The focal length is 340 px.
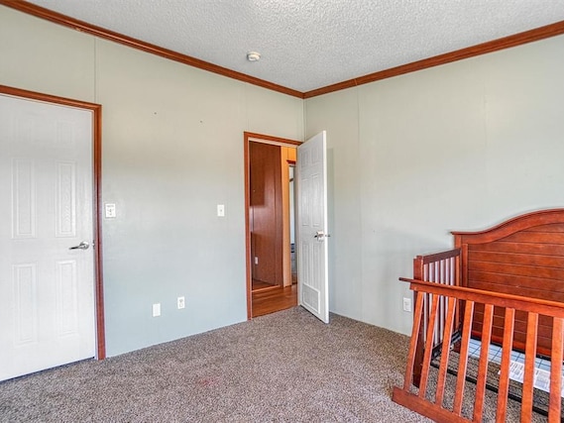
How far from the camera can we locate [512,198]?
2536 mm

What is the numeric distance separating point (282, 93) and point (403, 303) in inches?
101

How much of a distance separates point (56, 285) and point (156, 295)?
0.73 metres

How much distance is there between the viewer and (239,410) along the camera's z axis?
6.41 feet

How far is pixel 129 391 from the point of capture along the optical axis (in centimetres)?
216

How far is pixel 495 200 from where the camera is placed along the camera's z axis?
262 centimetres

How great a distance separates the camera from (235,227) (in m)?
3.39

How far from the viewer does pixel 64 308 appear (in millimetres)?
2473

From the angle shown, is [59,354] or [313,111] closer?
[59,354]

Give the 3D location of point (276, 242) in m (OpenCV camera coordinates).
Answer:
(-0.09, 0.47, 5.11)

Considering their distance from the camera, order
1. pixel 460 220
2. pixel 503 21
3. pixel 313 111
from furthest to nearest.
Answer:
1. pixel 313 111
2. pixel 460 220
3. pixel 503 21

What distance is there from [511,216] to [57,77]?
3518 mm

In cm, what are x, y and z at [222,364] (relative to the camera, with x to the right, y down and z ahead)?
(-45, 115, 252)

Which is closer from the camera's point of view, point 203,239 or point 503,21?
point 503,21

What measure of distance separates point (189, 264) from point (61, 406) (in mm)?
1349

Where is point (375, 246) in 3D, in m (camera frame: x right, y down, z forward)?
(0.93, 0.35, 3.34)

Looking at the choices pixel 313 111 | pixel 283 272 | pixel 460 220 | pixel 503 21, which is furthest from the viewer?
pixel 283 272

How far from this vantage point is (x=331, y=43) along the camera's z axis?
2.70m

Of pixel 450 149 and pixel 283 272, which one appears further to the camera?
pixel 283 272

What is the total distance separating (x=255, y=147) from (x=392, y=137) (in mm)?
2704

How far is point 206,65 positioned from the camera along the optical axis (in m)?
3.13

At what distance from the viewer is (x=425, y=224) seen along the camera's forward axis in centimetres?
300

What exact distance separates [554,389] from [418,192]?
6.07 ft
